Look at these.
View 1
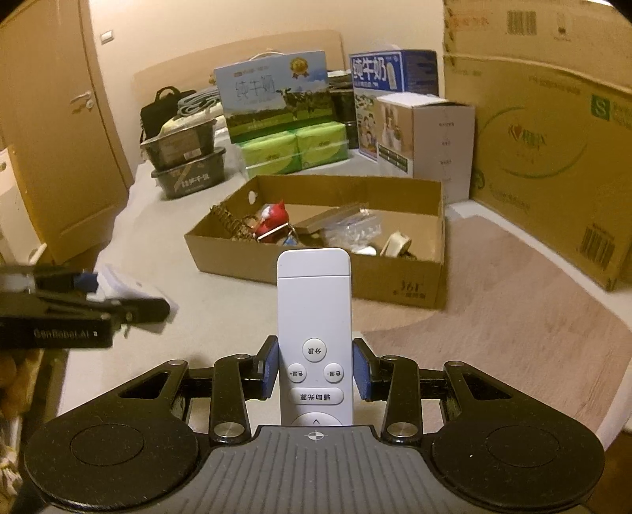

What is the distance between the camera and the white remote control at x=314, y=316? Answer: approximately 0.14 metres
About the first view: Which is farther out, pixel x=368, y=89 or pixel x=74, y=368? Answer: pixel x=368, y=89
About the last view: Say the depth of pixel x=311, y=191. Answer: approximately 0.51 metres
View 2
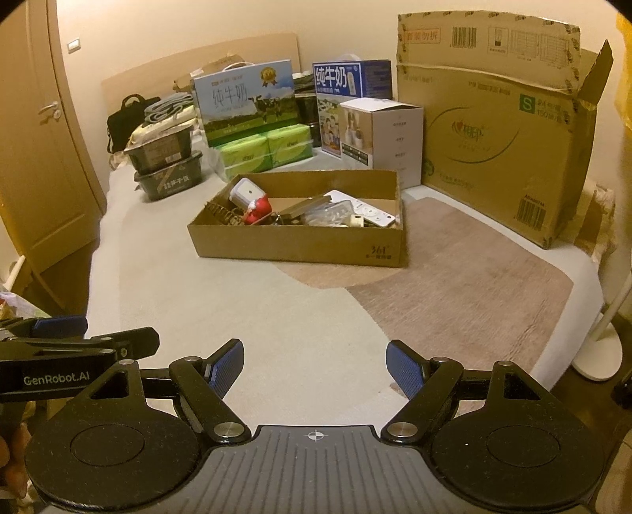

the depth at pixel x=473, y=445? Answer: approximately 0.05 metres
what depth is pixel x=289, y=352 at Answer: approximately 0.33 metres
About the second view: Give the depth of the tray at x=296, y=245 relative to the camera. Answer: approximately 0.42 metres
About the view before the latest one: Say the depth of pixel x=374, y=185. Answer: approximately 0.46 metres
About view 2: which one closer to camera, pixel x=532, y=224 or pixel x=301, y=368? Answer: pixel x=301, y=368
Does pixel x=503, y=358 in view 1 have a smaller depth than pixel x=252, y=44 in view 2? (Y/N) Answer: Y
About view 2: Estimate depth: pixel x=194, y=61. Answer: approximately 1.33 metres
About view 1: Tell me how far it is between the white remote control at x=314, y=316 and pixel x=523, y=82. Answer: approximately 0.44 metres
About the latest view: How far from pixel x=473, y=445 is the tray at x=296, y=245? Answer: approximately 0.39 metres
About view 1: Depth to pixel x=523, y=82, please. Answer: approximately 0.28 metres
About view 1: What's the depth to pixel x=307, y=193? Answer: approximately 0.51 metres
